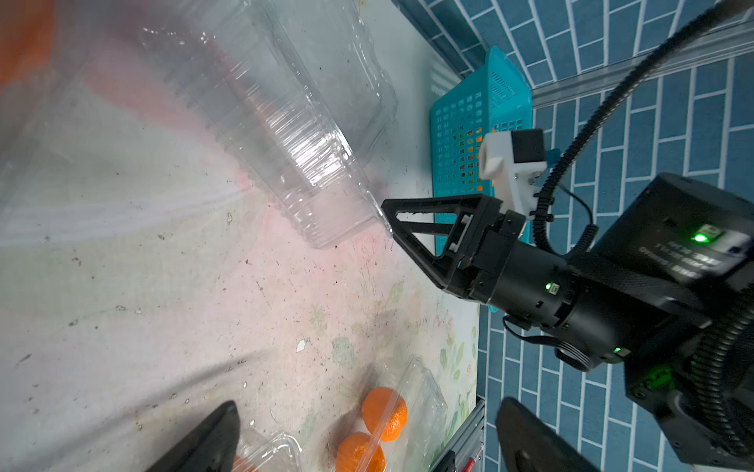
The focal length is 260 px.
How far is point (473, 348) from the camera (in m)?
0.669
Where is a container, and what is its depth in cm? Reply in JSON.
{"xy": [221, 48], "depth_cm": 20.4}
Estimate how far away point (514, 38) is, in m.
0.466
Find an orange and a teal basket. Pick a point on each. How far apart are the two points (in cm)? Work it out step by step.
Orange: pixel (378, 400), depth ≈ 33.2 cm
Teal basket: pixel (488, 104), depth ≈ 35.9 cm
Gap across the image ≈ 39.4 cm
Depth gap = 35.9 − 33.2 = 2.7 cm
Distance = √(gap across the image² + depth gap²) = √(39.4² + 2.7²) = 39.5 cm
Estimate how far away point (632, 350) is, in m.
0.164
